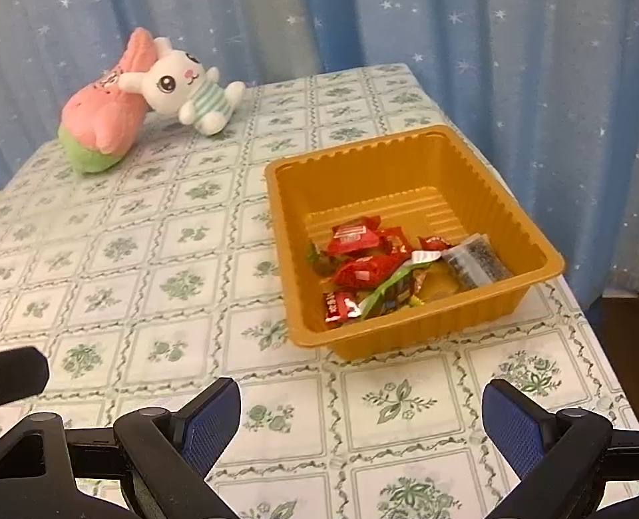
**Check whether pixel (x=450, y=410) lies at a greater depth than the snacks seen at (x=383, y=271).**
No.

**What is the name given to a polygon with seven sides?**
A heptagon.

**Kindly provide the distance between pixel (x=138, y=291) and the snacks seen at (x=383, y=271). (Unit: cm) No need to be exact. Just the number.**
27

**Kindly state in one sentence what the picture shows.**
The picture shows a gripper facing a cloth-covered table on which there are a plastic tray of small wrapped packets and two plush toys.

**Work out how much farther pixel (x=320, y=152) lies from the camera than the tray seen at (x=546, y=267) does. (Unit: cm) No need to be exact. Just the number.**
20

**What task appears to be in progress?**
Possibly picking or sorting wrapped packets.

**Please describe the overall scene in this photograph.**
A table covered with a leaf-patterned cloth holds an orange-yellow plastic tray containing small wrapped packets, most of them red. A pink-and-green plush toy and a white rabbit-like plush toy rest at the far left, in front of blue curtains decorated with stars. Dark gripper fingers are visible at the lower edge of the view.

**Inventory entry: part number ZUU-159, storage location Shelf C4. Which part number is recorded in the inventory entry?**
The recorded part number is ZUU-159.

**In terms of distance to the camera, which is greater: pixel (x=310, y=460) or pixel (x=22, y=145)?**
pixel (x=22, y=145)

